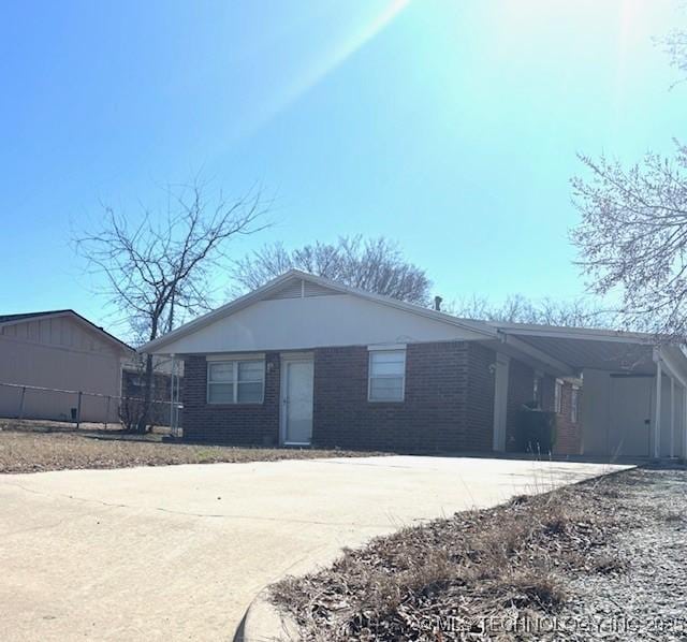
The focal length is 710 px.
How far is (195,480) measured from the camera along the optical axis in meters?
7.55

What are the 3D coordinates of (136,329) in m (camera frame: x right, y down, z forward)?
(-8.26, 0.32, 28.48)

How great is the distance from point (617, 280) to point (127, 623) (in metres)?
10.9

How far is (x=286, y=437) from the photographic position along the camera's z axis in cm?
1820

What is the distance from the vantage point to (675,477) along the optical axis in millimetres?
9875

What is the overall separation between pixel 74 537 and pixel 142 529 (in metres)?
0.44

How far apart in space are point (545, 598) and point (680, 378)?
18.5 meters

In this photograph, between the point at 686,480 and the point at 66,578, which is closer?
the point at 66,578

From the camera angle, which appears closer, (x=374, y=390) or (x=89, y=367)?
(x=374, y=390)

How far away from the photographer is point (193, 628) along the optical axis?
3.32m

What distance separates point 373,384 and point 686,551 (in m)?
12.8

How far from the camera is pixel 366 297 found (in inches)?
662

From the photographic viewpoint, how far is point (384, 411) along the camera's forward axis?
54.1ft

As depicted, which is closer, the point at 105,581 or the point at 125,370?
the point at 105,581

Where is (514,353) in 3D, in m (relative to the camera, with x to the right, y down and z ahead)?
(4.33, 0.83, 18.03)

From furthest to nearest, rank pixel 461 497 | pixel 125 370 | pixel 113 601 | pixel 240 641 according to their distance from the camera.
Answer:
pixel 125 370, pixel 461 497, pixel 113 601, pixel 240 641

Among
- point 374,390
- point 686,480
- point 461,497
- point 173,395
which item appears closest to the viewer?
point 461,497

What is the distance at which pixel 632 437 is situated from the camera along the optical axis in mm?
21953

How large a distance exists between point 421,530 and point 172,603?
1.79 meters

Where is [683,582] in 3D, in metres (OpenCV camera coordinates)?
(1.65, 1.27, 3.45)

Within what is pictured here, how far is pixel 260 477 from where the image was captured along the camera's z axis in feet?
26.6

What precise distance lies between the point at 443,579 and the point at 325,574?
2.24ft

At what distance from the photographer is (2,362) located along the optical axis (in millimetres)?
25344
